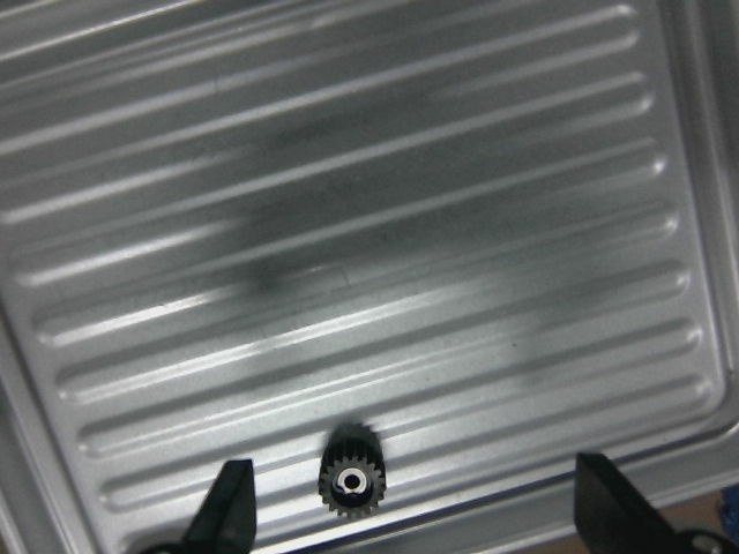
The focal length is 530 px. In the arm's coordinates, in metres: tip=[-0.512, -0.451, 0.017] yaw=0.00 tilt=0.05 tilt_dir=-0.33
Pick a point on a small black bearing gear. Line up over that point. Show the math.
Small black bearing gear: pixel (352, 487)
Where the gripper would land: (405, 447)
Gap right in the image ~ -0.018 m
Gap up in the image ~ -0.008 m
Image right, in the arm's axes = (cos(yaw), sin(yaw)) = (cos(0.00), sin(0.00)) = (1.000, 0.000)
Image up, in the arm's axes = (-sin(yaw), cos(yaw)) = (0.000, 1.000)
Move = gap right * image right + gap up * image up = -0.018 * (1.000, 0.000) + (-0.008) * (0.000, 1.000) = (-0.018, -0.008) m
Goal = tip + move = (-0.512, -0.451) + (-0.018, -0.008) = (-0.530, -0.459) m
Distance to move = sqrt((-0.018)**2 + (-0.008)**2) = 0.01970 m
Lined up before moving (within 0.02 m)? 0.01970 < 0.02, so yes
